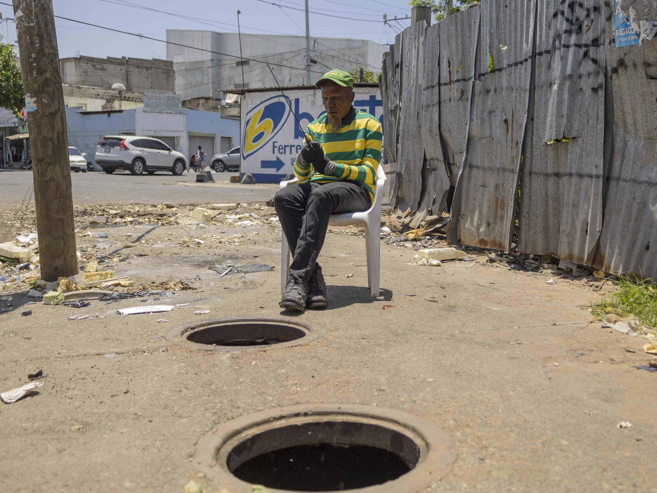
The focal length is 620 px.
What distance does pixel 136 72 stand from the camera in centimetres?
5220

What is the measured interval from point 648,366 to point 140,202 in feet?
30.6

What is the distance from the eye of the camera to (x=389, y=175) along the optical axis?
9542 mm

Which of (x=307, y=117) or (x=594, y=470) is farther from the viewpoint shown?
(x=307, y=117)

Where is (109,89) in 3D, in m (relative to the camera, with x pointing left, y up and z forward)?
(16.40, 11.77, 46.47)

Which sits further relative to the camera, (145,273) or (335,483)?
(145,273)

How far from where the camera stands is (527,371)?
2.75 m

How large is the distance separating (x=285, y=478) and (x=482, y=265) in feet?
12.3

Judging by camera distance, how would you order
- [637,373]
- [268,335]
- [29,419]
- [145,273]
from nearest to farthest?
[29,419] → [637,373] → [268,335] → [145,273]

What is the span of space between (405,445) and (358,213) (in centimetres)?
220

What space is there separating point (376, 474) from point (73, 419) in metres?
1.14

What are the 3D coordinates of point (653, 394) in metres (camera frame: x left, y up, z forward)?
(-1.30, -0.59, 2.48)

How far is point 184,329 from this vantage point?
350 centimetres

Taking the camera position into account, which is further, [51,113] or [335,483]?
[51,113]

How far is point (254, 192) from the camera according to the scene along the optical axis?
47.3ft

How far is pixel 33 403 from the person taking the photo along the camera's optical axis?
2.46 metres

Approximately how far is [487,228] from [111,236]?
14.1 ft

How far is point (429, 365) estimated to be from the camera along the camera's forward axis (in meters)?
2.83

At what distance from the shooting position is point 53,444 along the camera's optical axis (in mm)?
2100

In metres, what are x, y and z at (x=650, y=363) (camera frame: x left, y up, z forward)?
(-1.47, -0.53, 2.83)

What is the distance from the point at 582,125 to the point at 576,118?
0.27 ft

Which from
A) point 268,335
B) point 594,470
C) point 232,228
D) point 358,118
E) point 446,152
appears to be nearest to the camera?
point 594,470

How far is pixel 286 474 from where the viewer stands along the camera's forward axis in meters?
2.34
